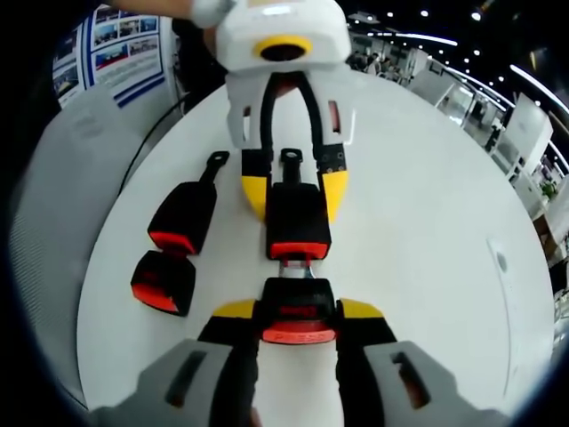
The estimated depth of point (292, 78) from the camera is 11.6 cm.
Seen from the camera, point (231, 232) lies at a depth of 16.8 cm.
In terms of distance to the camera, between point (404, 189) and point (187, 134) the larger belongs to point (187, 134).
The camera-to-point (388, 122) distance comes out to 38.0 cm.
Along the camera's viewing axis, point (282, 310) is 10.4 cm out.
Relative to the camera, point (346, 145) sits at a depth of 27.5 cm.
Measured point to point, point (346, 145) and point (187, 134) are 28.3 cm apart.
